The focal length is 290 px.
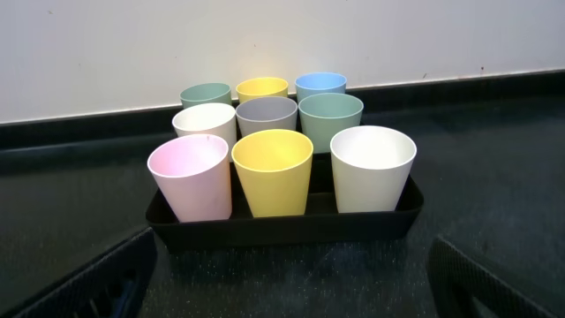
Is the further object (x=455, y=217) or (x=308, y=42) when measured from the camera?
(x=308, y=42)

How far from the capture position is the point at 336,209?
0.316 meters

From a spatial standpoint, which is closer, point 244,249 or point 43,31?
point 244,249

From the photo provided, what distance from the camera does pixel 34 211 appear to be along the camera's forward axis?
0.352 m

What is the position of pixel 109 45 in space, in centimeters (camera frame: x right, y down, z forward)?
(-25.2, -17.3, 42.9)

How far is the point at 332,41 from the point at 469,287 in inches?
16.89

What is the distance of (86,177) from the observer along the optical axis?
404mm

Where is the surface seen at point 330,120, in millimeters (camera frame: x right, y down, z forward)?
(61, -44, 319)

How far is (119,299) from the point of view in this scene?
8.1 cm

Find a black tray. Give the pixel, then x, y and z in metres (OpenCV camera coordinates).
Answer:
(282,227), at (0.006, 0.063, 0.269)

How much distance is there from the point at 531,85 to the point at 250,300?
59.1cm

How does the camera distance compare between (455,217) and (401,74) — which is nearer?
(455,217)

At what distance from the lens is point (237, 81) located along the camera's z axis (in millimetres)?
463

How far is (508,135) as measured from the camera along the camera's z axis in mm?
413

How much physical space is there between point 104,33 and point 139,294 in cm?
45.6

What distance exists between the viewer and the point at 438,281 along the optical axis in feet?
0.295

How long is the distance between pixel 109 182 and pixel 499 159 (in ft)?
1.709

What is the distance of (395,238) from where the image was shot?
0.898 ft
